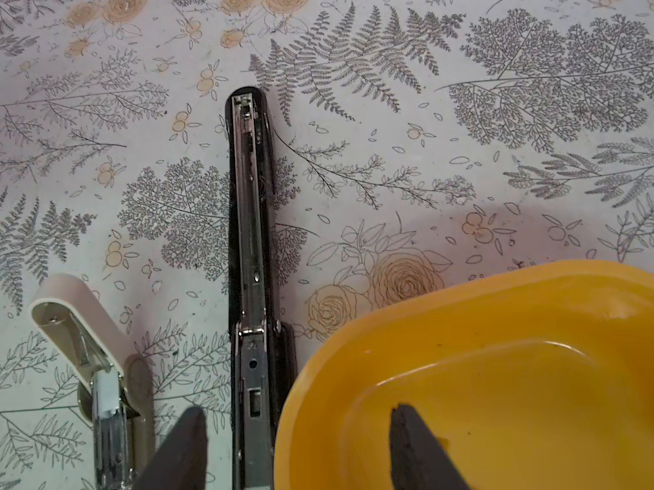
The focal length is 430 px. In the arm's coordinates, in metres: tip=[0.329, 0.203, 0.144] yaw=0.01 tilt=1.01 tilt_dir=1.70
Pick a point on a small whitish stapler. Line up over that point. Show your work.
Small whitish stapler: at (71, 317)
Spot straight below the gripper: (347, 443)
Offset right in the image ≈ -0.118 m
Offset up in the image ≈ 0.048 m
Image right, in the arm's axes = (cos(yaw), sin(yaw)) = (cos(0.01), sin(0.01)) = (1.000, 0.010)
Image up, in the arm's axes = (-sin(yaw), cos(yaw)) = (-0.010, 1.000)
Move = offset right * image right + offset up * image up = -0.118 * (1.000, 0.010) + 0.048 * (-0.010, 1.000) = (-0.118, 0.047) m
Goal = tip + move = (0.329, 0.203) + (-0.118, 0.047) = (0.211, 0.250) m
Distance to move = sqrt((-0.118)^2 + 0.047^2) = 0.127 m
Lined up before moving (within 0.02 m)? 0.127 >= 0.02, so no
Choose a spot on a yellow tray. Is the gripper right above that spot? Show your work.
Yellow tray: at (617, 422)
Spot straight below the gripper: (347, 443)
Offset right in the image ≈ 0.117 m
Offset up in the image ≈ 0.005 m
Image right, in the arm's axes = (cos(yaw), sin(yaw)) = (cos(0.01), sin(0.01)) = (1.000, 0.010)
Image up, in the arm's axes = (-sin(yaw), cos(yaw)) = (-0.010, 1.000)
Move = offset right * image right + offset up * image up = 0.117 * (1.000, 0.010) + 0.005 * (-0.010, 1.000) = (0.117, 0.006) m
Goal = tip + move = (0.329, 0.203) + (0.117, 0.006) = (0.446, 0.209) m
Distance to move = sqrt(0.117^2 + 0.006^2) = 0.117 m
Lined up (within 0.02 m)? 0.117 >= 0.02, so no
